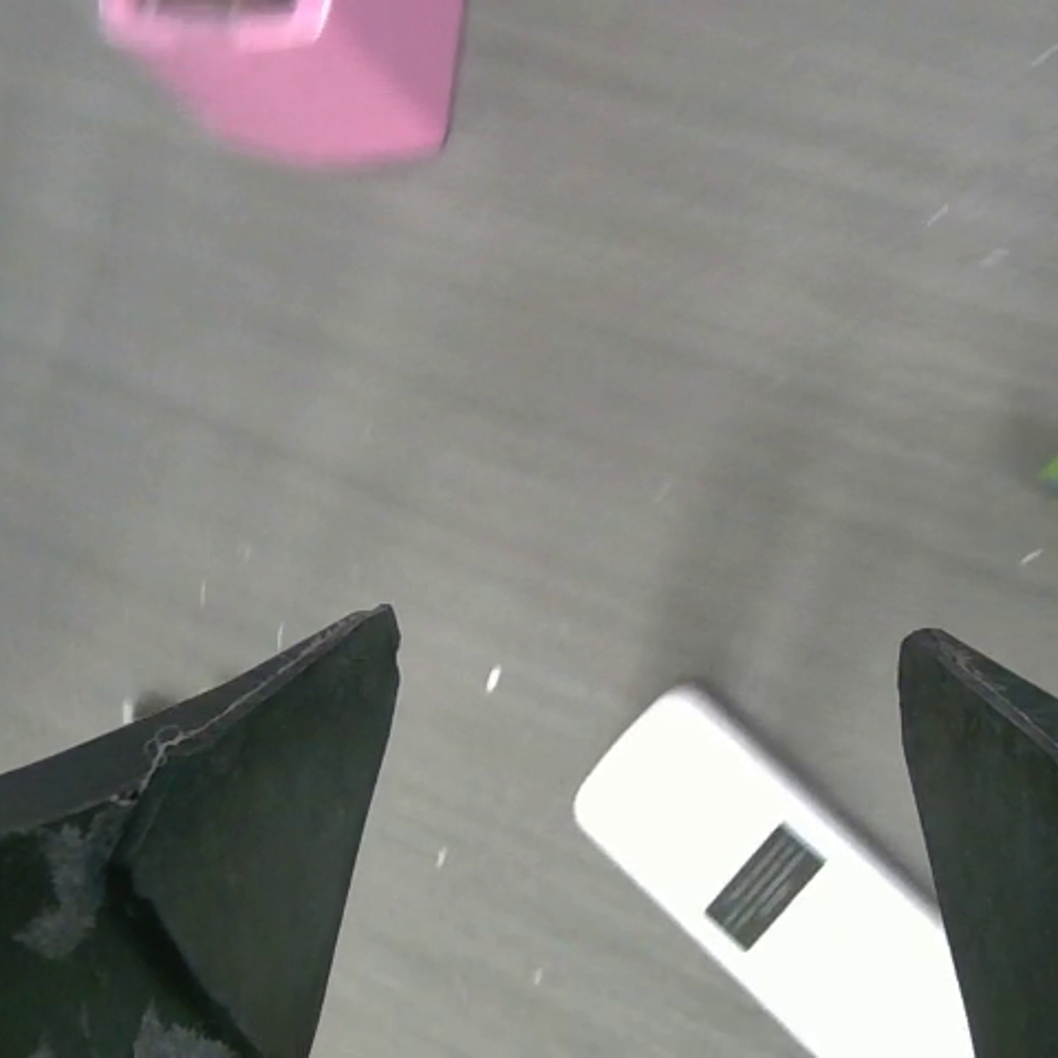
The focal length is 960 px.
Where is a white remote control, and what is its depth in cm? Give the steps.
Pixel: (693, 810)
Edge pixels: (726, 968), (852, 838)
Span in the image = √((852 − 726)² + (968 − 838)²) = 181 px
Real span ≈ 5.3 cm
Distance from the camera = focal length × real span / span in the image = 960 × 5.3 / 181 = 28.1 cm
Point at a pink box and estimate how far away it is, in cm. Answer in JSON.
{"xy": [316, 78], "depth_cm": 28.9}
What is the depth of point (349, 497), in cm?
32.9
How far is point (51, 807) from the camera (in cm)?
7.2
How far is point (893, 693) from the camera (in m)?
0.289
